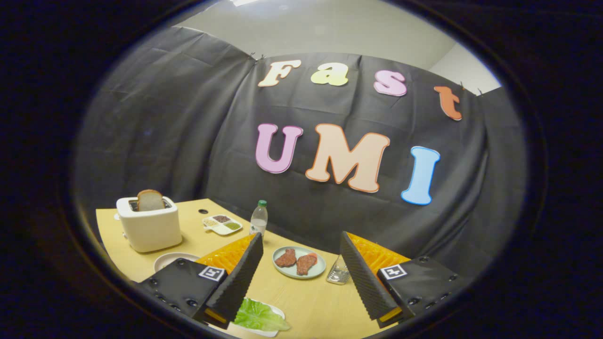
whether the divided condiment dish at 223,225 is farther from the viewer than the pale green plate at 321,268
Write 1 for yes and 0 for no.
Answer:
1
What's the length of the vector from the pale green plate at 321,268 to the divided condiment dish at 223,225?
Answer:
around 47.5 cm
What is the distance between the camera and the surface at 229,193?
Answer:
around 92.1 cm
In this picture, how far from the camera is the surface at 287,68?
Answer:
around 78.1 cm
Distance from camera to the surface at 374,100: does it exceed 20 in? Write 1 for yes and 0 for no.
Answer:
1
